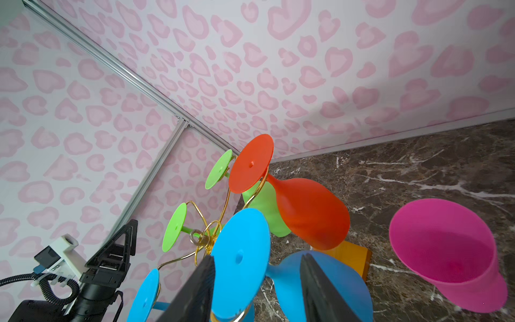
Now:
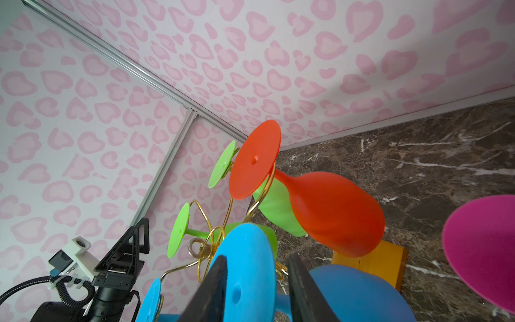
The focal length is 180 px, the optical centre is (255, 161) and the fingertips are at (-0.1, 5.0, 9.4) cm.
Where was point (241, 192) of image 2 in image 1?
[239, 188]
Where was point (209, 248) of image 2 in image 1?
[207, 239]
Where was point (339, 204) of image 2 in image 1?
[315, 203]
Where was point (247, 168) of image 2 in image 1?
[245, 170]
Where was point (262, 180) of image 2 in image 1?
[257, 180]
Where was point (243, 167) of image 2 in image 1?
[242, 169]
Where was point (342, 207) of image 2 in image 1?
[320, 206]
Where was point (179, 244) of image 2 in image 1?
[176, 238]
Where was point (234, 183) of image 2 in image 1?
[233, 182]
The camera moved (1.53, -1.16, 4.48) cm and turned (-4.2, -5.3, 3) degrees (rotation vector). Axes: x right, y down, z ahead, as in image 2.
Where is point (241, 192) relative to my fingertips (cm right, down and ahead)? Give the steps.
In image 1: (239, 188)
Lens distortion: small
Without the rotation = (239, 188) rotated by (4.2, 5.3, -3) degrees = (257, 175)
Shift in y = 175 - 192 = -17 px
Pixels from centre = 175 - 161 = 14 px
Depth = (focal length * move down - pixels from centre * move ahead) / shift = (180 * (-1.16) - 14 * 4.48) / (-17) = (-208.8 - 62.72) / (-17) = -271.52 / (-17) = 16.0 cm
Right of the camera ≈ -1.3 cm
Down from the camera ≈ 2.6 cm
Offset = (right, down, depth) - fingertips = (-1.3, 2.6, 16.0) - (-0.1, 5.0, 9.4) = (-1.2, -2.4, 6.6) cm
If I closed now, would that point be between the fingertips? no
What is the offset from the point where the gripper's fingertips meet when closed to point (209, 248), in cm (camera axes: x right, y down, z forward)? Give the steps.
In image 1: (207, 239)
Lens distortion: small
Without the rotation = (207, 239) rotated by (4.2, 5.3, -3) degrees = (229, 224)
Shift in y = 224 - 248 = -24 px
Pixels from centre = 224 - 161 = 63 px
Depth = (focal length * move down - pixels from centre * move ahead) / shift = (180 * (-1.16) - 63 * 4.48) / (-24) = (-208.8 - 282.24) / (-24) = -491.04 / (-24) = 20.5 cm
Right of the camera ≈ -5.3 cm
Down from the camera ≈ 9.3 cm
Offset = (right, down, depth) - fingertips = (-5.3, 9.3, 20.5) - (-0.1, 5.0, 9.4) = (-5.2, 4.3, 11.1) cm
If I closed now, would that point be between the fingertips? no
